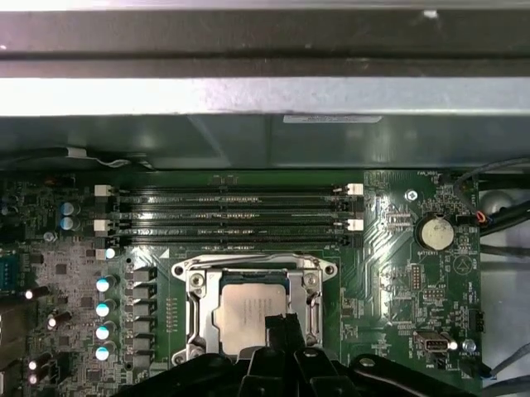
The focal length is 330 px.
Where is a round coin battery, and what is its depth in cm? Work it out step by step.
Position in the image: (435, 233)
Edge pixels: (413, 232), (454, 232)
Apparent size = 454 - 413 = 41 px
Actual size ≈ 2.4 cm
Distance = focal length · actual size / apparent size = 330 · 2.4 / 41 = 19.3 cm
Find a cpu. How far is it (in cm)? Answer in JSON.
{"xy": [243, 313], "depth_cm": 19.7}
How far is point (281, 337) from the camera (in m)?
0.132
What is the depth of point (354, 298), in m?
0.205
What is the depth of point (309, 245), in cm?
20.4
